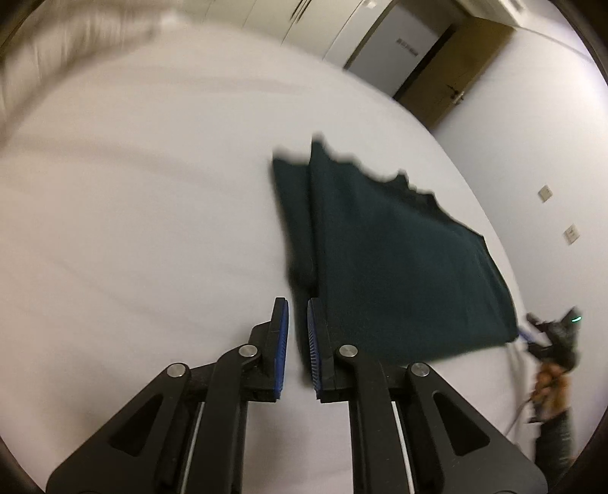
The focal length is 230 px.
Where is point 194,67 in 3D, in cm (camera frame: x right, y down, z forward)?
(-21.3, -36.5, 35.0)

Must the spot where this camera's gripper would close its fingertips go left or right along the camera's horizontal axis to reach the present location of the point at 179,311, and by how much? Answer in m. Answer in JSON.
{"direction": "left", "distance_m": 0.079}

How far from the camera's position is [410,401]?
0.056 m

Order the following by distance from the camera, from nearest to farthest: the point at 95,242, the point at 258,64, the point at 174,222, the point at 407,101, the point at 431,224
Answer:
the point at 95,242, the point at 174,222, the point at 431,224, the point at 258,64, the point at 407,101

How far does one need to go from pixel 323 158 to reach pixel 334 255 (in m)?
0.147

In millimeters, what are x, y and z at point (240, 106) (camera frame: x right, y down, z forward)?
(-90, -218, 319)

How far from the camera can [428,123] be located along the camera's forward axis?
1.942m

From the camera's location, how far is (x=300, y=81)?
545mm

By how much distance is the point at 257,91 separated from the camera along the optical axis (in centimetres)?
38.1

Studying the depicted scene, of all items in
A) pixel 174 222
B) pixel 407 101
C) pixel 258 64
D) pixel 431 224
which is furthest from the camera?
pixel 407 101

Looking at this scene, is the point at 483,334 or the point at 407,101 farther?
the point at 407,101

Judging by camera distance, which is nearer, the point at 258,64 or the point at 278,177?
the point at 278,177

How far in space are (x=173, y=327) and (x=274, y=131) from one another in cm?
28.9

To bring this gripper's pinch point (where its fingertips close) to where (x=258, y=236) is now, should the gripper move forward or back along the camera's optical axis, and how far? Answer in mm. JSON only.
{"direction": "forward", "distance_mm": 73}

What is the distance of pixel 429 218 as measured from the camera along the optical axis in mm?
366

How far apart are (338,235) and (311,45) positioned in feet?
7.416

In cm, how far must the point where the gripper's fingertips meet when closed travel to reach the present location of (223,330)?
5.7

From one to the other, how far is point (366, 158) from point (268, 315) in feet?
1.159

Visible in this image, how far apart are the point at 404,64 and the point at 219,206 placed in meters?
4.023

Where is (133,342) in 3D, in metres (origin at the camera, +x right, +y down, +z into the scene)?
(-0.102, 0.061, 0.111)

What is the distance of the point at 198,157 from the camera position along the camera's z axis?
0.222m

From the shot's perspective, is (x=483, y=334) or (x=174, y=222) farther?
(x=483, y=334)

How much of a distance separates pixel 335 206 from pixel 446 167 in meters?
0.801

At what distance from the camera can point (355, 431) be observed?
0.047 meters

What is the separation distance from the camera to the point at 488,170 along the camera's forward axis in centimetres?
135.2

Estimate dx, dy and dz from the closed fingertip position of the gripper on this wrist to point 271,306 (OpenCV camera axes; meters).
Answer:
(-0.019, 0.012, 0.041)

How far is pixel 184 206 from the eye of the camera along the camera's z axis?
0.602 ft
